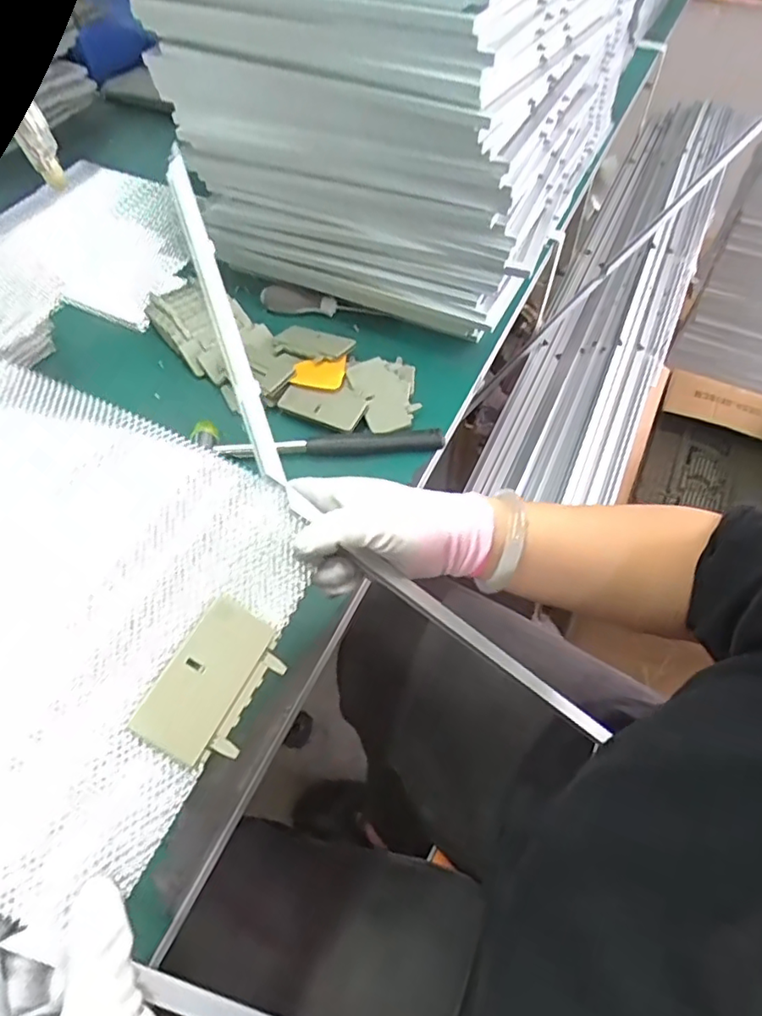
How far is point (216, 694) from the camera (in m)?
0.330
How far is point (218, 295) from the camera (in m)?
0.400
